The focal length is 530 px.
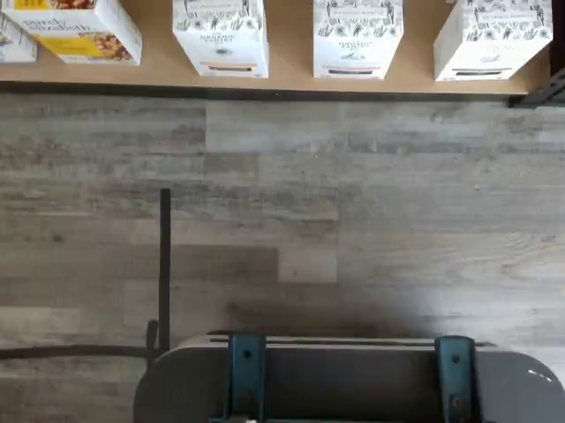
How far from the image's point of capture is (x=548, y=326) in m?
0.928

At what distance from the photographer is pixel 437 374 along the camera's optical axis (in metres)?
0.587

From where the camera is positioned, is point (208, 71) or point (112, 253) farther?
point (112, 253)

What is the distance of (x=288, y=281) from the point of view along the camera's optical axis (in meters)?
0.952

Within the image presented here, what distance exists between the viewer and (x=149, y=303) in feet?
3.149

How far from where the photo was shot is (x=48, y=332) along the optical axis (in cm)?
96.2

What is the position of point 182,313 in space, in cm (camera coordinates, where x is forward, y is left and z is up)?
(95.6, 19.3, -16.6)

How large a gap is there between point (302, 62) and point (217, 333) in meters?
0.488

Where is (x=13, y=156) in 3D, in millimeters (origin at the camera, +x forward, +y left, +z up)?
(992, 511, 120)

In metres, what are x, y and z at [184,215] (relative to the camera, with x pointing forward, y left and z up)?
(0.970, 0.192, 0.010)

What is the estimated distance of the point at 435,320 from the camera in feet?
3.068

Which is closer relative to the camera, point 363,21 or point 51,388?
point 363,21

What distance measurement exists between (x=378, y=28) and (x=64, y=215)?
2.105 feet

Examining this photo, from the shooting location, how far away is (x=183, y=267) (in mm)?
963

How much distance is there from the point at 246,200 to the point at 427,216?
32.6 centimetres

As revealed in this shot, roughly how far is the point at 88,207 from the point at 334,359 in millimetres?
596

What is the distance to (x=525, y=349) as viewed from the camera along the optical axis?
36.47 inches

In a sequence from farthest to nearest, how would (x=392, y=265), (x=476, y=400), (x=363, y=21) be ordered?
(x=392, y=265), (x=363, y=21), (x=476, y=400)

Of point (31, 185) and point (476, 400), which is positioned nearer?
point (476, 400)

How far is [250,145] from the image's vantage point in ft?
3.201

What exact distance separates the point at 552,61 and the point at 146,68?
67.9cm

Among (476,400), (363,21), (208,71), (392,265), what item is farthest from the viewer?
(392,265)

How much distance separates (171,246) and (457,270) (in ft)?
1.683
